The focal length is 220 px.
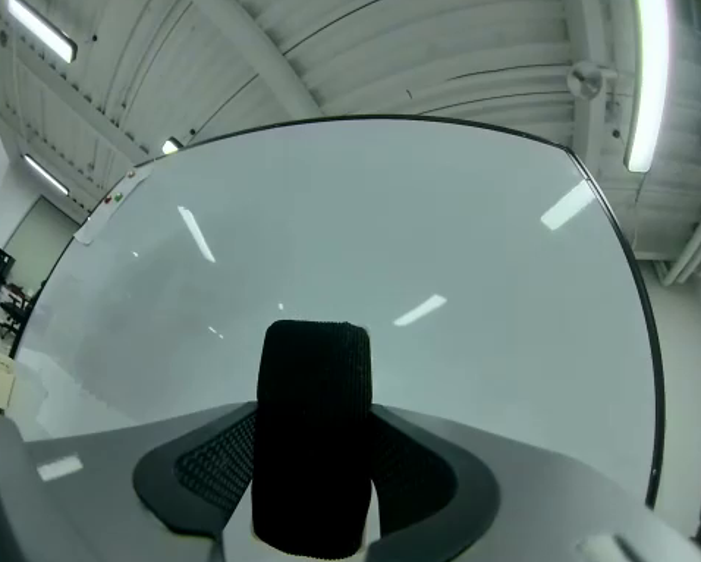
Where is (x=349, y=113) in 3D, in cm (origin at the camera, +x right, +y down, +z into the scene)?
(2.3, -108.4, 128.3)

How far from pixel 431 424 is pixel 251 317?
0.148 m

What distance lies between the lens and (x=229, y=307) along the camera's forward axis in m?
0.172

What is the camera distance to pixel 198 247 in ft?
0.709

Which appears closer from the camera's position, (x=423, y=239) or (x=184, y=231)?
(x=423, y=239)

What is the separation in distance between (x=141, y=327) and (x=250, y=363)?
0.487 ft

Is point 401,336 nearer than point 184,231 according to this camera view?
Yes

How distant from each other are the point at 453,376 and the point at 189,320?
0.220 metres

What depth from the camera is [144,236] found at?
24.8 cm

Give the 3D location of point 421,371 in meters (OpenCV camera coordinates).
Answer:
(0.047, 0.058, 0.135)

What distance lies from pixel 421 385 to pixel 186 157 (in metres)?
0.558

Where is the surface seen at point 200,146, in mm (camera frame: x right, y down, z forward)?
(-314, -306, 383)

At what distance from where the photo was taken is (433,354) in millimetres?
140

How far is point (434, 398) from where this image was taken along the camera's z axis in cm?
12.6

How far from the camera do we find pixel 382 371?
13.8 centimetres

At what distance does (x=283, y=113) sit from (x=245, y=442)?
5.937 feet

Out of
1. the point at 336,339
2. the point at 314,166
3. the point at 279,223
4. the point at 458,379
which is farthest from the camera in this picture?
the point at 314,166

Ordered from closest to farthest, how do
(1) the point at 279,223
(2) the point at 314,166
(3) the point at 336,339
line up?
(3) the point at 336,339
(1) the point at 279,223
(2) the point at 314,166

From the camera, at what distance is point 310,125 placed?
33.0cm

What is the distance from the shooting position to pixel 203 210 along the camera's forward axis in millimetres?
251

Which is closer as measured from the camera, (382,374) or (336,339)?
(336,339)

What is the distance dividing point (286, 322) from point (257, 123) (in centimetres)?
188.9

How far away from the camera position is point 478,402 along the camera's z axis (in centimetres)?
12.1
